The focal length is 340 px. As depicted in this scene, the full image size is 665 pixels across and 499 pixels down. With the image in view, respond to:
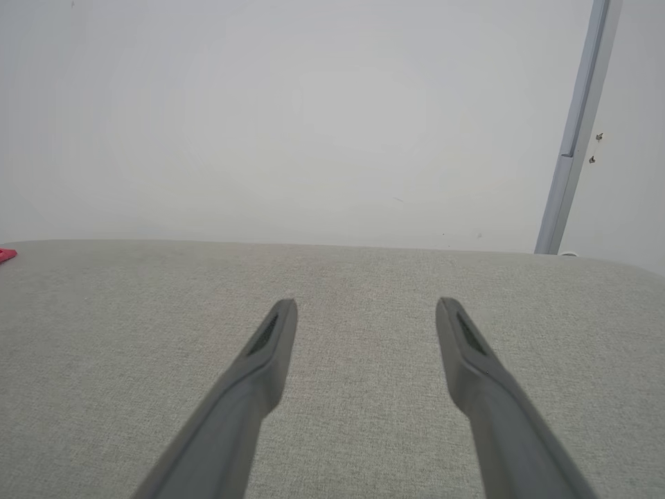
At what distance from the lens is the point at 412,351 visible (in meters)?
0.282

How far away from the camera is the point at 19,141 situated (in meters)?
0.657

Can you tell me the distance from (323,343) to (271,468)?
10.3cm

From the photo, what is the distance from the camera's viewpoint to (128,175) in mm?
658

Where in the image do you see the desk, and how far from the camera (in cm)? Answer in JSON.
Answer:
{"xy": [608, 333], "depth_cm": 29.1}

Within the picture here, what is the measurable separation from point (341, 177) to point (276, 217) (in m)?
0.147

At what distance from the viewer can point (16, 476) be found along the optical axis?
0.228 metres

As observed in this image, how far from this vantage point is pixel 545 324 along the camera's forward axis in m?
0.305

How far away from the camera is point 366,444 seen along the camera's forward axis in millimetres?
220

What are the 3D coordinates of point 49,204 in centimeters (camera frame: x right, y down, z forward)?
(-56.5, -9.1, 71.4)

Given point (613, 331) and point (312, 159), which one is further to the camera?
point (312, 159)

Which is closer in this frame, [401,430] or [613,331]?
[401,430]

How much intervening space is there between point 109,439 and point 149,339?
0.092m

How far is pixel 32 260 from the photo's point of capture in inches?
19.50

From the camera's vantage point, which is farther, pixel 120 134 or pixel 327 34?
pixel 120 134

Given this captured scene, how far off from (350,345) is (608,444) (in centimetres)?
19.0

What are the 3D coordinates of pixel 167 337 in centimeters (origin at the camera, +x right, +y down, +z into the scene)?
(-14.7, 7.9, 31.9)

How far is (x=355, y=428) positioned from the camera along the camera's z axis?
0.754 feet
